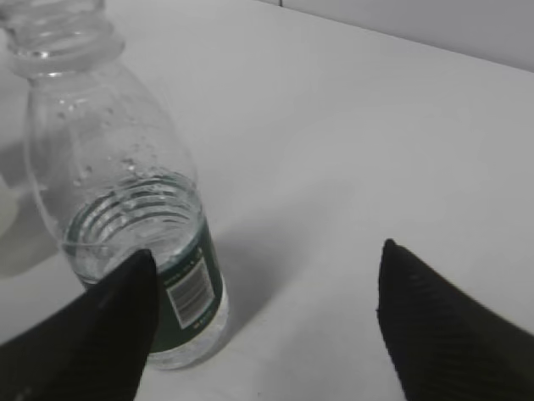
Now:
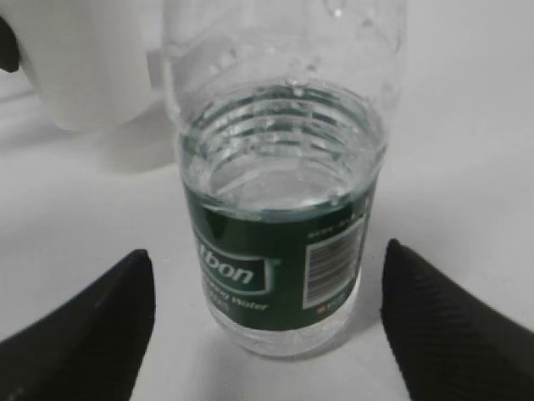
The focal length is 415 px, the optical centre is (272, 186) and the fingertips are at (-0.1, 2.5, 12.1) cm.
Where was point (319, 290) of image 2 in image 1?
[189, 313]
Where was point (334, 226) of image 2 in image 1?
[180, 272]
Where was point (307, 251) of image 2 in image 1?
[168, 293]
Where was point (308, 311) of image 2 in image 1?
[186, 329]
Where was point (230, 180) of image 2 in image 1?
[111, 256]
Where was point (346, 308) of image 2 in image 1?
[221, 316]
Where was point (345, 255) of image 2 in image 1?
[199, 286]
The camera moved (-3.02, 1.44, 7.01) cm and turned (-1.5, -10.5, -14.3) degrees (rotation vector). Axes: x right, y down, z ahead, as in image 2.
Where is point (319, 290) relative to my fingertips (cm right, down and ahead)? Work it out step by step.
In image 1: (189, 313)
Lens distortion: small
With the camera's turn undone = (189, 313) rotated by (1.5, 10.5, 14.3) degrees = (239, 284)
Disparity in x = 239 - 319 = -80 px
Pixels from centre = 239 - 272 = -33 px
Depth = (focal length * move right - pixels from centre * move ahead) / disparity = (415 * (-3.02) - (-33) * 7.01) / (-80) = (-1253.3 - (-231.33)) / (-80) = -1021.97 / (-80) = 12.8 cm
Right of the camera = (x - centre x) * depth / focal length = (319 - 272) * 12.8 / 415 = 1.4 cm
Down from the camera = (y - centre y) * depth / focal length = (290 - 186) * 12.8 / 415 = 3.2 cm
From the fingertips = (right, down, depth) - fingertips = (1.4, 3.2, 12.8) - (-0.1, 2.5, 12.1) = (1.5, 0.7, 0.7) cm
If I closed now, would that point be between the fingertips? yes
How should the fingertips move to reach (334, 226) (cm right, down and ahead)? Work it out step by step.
In image 1: (180, 272)
Lens distortion: small
With the camera's turn undone = (180, 272) rotated by (1.5, 10.5, 14.3) degrees = (241, 243)
Disparity in x = 241 - 334 = -93 px
Pixels from centre = 241 - 272 = -31 px
Depth = (focal length * move right - pixels from centre * move ahead) / disparity = (415 * (-3.02) - (-31) * 7.01) / (-93) = (-1253.3 - (-217.31)) / (-93) = -1035.99 / (-93) = 11.1 cm
Right of the camera = (x - centre x) * depth / focal length = (334 - 272) * 11.1 / 415 = 1.7 cm
Down from the camera = (y - centre y) * depth / focal length = (226 - 186) * 11.1 / 415 = 1.1 cm
From the fingertips = (right, down, depth) - fingertips = (1.7, 1.1, 11.1) - (-0.1, 2.5, 12.1) = (1.8, -1.4, -1.0) cm
If I closed now, would that point be between the fingertips? maybe
